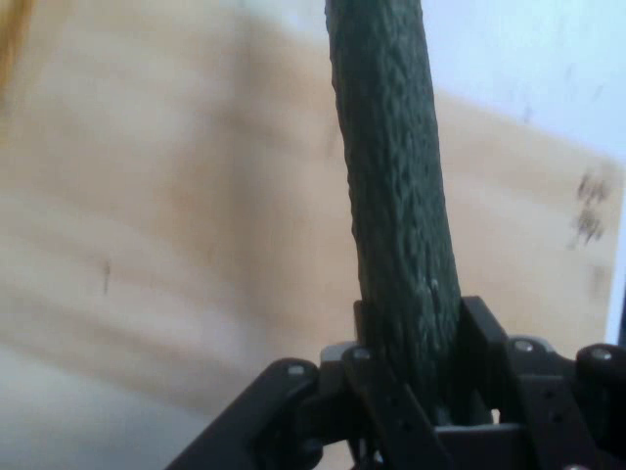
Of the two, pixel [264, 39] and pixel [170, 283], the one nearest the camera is pixel [170, 283].
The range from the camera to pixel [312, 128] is 33.4 cm.
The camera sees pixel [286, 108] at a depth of 33.5 cm.
